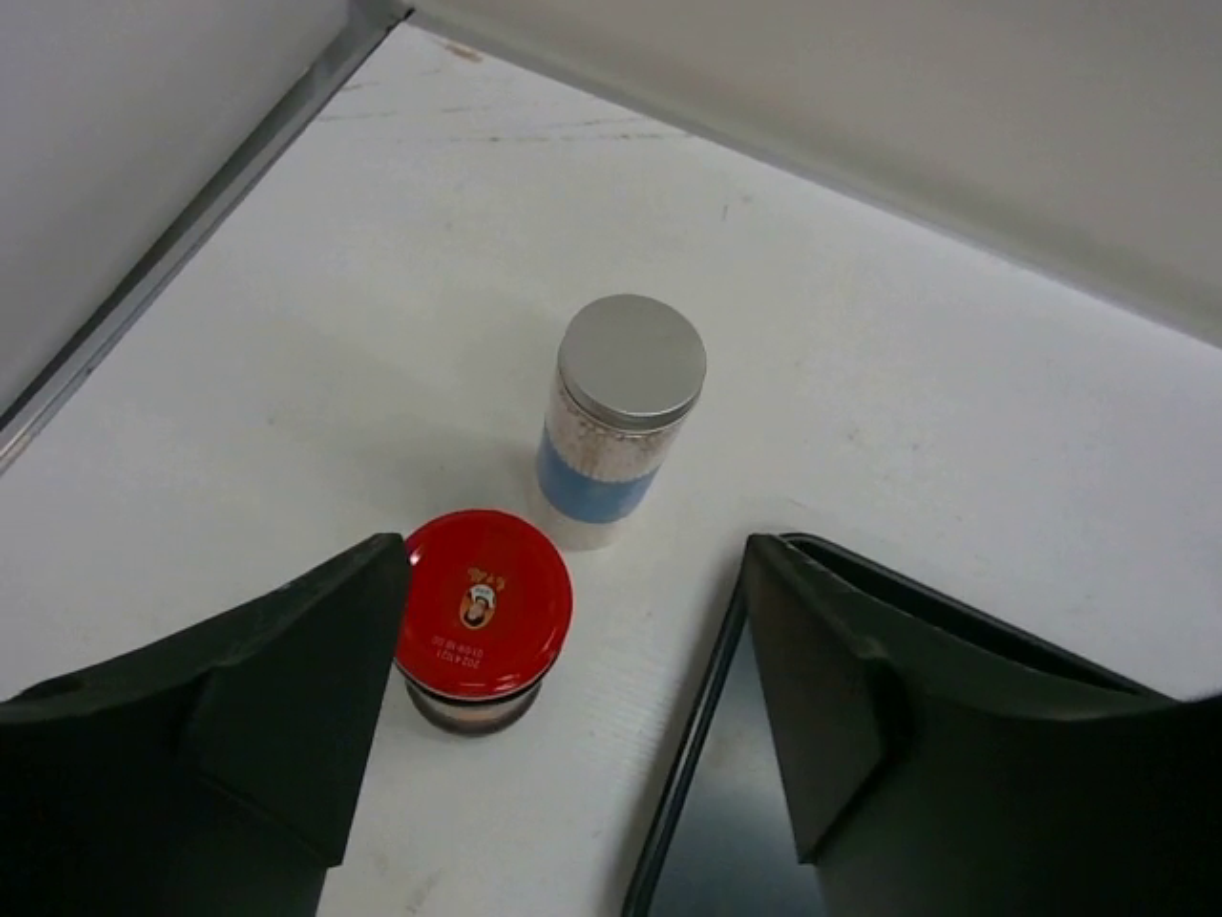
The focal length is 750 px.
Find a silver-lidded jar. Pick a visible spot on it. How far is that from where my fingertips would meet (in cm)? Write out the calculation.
Where the fingertips would meet: at (573, 552), depth ≈ 14.9 cm
Silver-lidded jar: at (631, 367), depth ≈ 28.7 cm
Forward = object depth − fingertip depth = 28.7 − 14.9 = 13.8 cm
Right of the fingertips ≈ 1.8 cm
Down from the fingertips ≈ -5.6 cm
Total distance = √(forward² + right² + down²) = √(13.8² + 1.8² + (-5.6)²) = 15.0 cm
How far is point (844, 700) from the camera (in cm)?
9.1
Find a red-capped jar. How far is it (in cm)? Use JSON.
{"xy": [489, 597], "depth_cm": 25.4}
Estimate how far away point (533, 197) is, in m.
0.52
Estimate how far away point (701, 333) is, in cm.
48.8
